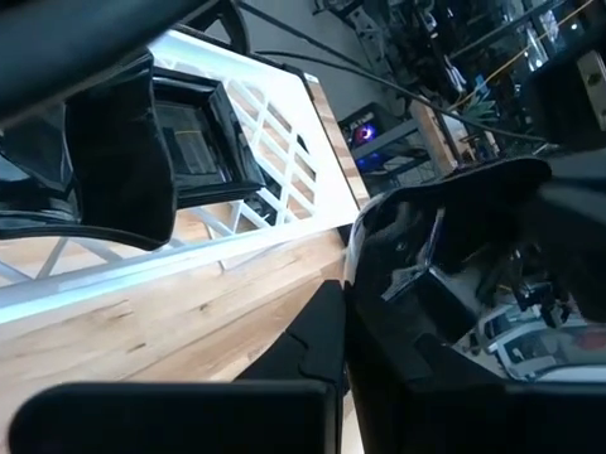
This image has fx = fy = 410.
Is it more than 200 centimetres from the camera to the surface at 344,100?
yes
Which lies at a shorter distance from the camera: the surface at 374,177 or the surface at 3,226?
the surface at 3,226
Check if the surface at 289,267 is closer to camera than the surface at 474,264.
no
